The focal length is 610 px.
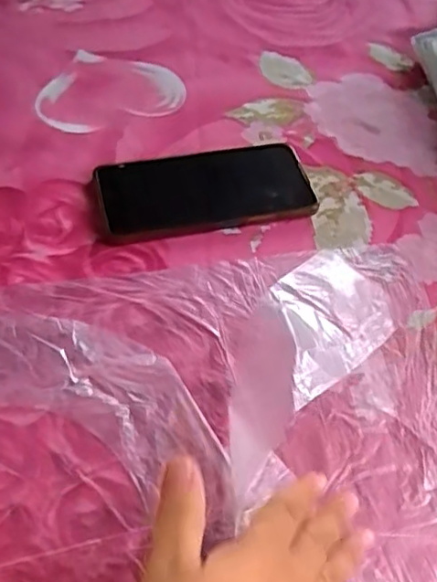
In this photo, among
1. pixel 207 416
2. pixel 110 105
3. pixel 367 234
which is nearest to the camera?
pixel 207 416

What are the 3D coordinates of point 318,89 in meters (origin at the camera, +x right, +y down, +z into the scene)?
(0.091, -0.184, 0.553)

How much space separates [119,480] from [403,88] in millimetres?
431

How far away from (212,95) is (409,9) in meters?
0.264

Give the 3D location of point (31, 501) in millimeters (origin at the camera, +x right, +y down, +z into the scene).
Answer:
(-100, 113, 334)

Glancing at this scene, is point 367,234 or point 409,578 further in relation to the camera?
point 367,234

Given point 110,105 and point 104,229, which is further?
point 110,105

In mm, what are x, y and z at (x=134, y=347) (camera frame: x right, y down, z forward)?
(-53, 36, 390)

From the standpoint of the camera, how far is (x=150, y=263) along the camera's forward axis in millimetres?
431

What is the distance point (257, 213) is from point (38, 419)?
0.211 meters

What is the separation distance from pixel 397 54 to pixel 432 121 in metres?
0.092

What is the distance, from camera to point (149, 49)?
556 millimetres

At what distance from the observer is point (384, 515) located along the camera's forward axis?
0.346 meters

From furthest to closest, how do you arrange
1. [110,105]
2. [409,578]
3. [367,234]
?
[110,105] → [367,234] → [409,578]

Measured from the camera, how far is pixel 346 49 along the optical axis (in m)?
0.580

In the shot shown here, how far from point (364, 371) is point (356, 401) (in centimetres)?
2.2

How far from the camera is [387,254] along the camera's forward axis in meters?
0.454

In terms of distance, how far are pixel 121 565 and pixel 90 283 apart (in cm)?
17.8

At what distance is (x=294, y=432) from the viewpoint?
368mm

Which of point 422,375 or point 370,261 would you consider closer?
point 422,375

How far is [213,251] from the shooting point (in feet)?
1.435

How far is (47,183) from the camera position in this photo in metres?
0.465

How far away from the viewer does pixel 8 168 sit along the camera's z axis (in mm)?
469
